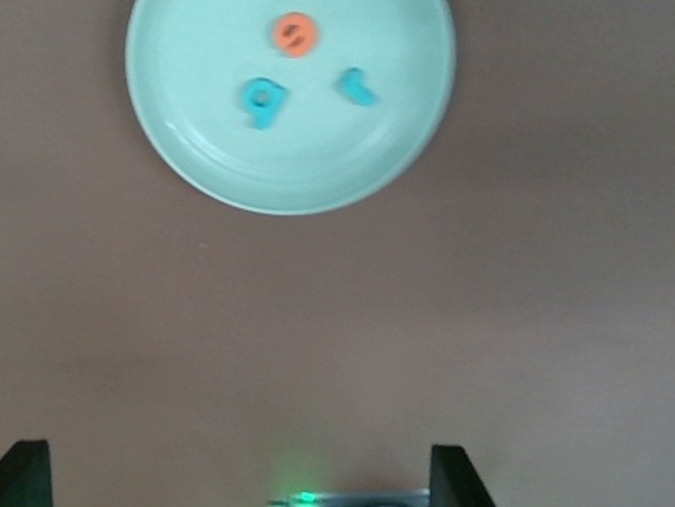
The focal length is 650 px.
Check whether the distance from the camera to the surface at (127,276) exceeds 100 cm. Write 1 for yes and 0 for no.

0

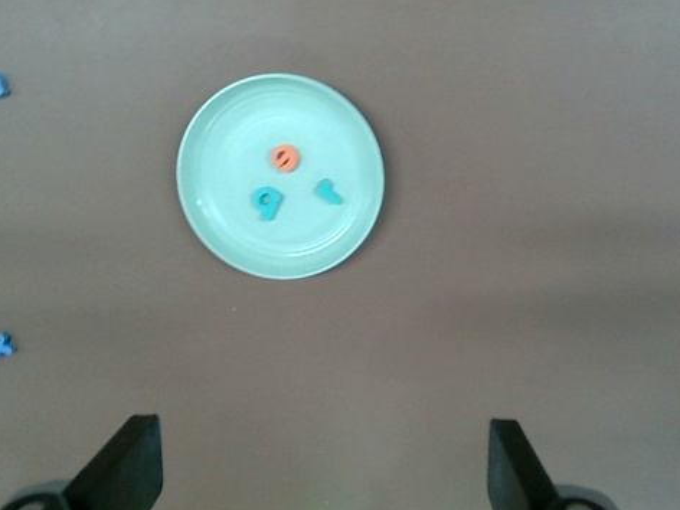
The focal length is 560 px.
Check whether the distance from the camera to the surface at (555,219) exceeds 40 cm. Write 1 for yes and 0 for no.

1

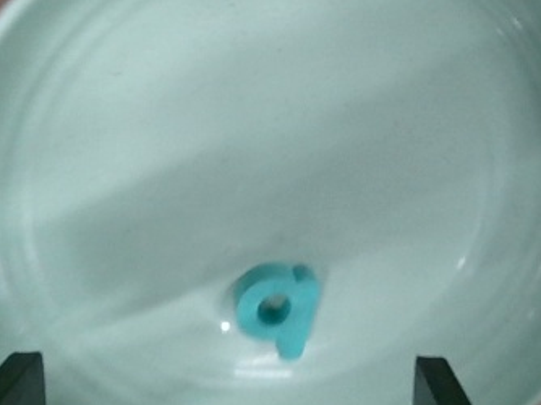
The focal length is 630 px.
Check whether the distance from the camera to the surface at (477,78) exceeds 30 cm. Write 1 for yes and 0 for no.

0

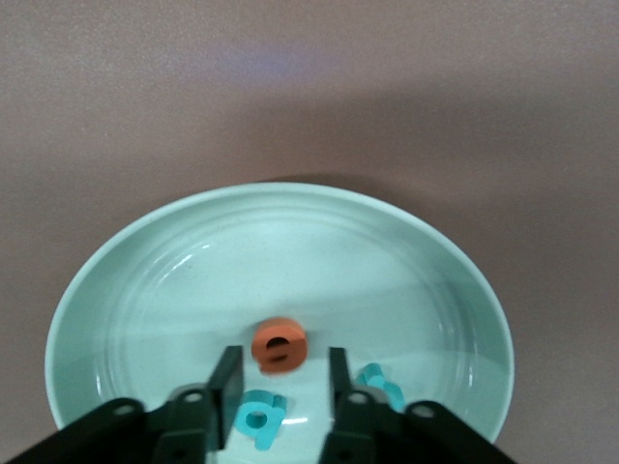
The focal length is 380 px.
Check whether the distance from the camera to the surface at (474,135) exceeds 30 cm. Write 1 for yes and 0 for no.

0

